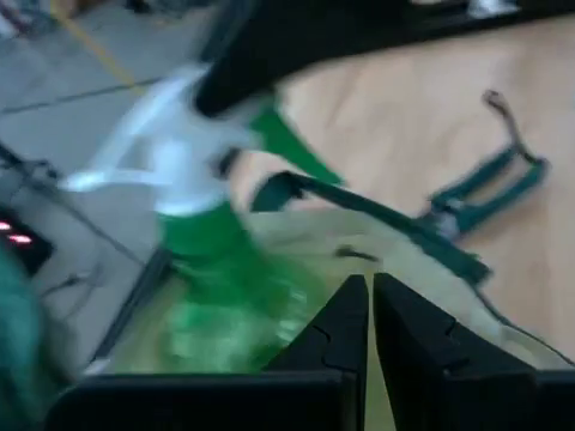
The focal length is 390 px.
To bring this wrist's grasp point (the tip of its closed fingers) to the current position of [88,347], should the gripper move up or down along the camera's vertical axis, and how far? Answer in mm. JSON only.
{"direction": "down", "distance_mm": 546}

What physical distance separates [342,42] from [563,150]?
0.914ft

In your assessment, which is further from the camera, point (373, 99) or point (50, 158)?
point (50, 158)

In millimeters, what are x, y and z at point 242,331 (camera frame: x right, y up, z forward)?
(-18, -47, 161)

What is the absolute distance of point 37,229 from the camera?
102.26 inches

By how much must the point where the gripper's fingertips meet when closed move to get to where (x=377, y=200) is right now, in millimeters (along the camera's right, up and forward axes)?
(64, 34, 255)

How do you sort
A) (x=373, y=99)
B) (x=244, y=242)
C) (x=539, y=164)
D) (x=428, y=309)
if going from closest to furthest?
(x=428, y=309) → (x=244, y=242) → (x=539, y=164) → (x=373, y=99)

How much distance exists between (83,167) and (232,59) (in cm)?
314.5

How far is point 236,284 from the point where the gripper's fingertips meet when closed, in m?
0.07

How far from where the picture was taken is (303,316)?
0.16 metres

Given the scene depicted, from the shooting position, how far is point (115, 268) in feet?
6.58

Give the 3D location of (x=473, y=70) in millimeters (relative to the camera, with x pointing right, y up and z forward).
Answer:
(213, 167, 423)

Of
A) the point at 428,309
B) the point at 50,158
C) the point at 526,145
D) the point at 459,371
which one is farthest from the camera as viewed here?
the point at 50,158

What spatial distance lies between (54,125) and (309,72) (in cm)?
385.2

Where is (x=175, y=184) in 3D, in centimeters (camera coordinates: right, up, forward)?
(-4.0, 1.1, 14.5)

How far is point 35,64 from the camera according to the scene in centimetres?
525.9

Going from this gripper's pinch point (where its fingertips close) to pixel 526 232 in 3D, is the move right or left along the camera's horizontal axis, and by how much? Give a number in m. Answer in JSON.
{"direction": "right", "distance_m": 0.160}

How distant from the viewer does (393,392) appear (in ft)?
0.28

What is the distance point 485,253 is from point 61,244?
253.6cm

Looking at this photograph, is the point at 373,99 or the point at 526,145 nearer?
the point at 526,145

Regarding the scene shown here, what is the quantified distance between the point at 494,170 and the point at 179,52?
3.68m

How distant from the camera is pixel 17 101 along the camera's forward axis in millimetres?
4622

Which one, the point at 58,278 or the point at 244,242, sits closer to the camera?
the point at 244,242

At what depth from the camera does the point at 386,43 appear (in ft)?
1.75

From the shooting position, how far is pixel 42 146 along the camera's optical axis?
3486 mm

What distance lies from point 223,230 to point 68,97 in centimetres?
460.7

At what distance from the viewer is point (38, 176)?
3050 mm
